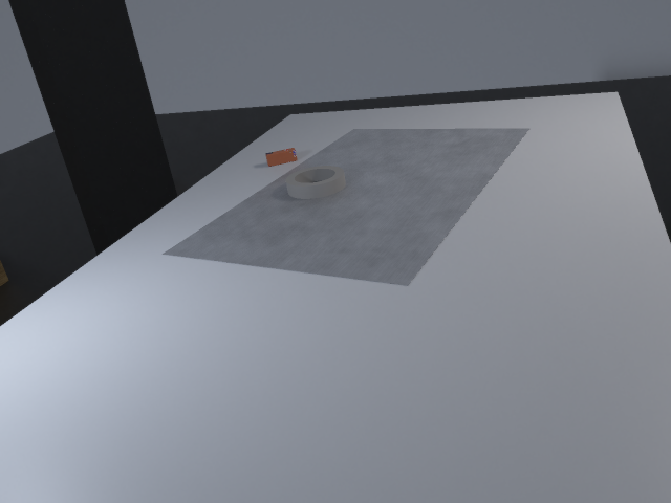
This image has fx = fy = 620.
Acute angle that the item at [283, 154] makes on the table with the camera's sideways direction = 15 deg
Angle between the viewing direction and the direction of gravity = 65 deg
